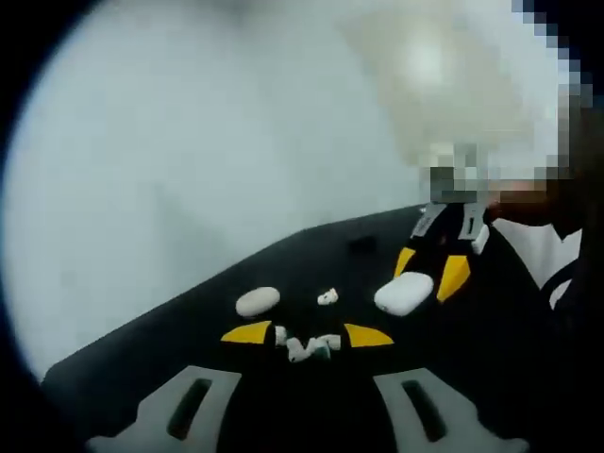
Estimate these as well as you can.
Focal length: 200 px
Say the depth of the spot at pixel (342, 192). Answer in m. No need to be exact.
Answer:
0.83 m.
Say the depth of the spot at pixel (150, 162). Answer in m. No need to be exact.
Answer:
0.43 m.
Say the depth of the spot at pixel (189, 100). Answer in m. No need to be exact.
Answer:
0.53 m.
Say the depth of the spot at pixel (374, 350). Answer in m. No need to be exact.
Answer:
0.07 m.
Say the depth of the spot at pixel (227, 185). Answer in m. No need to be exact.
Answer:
0.67 m.
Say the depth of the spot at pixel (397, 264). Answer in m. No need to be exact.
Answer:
0.21 m.
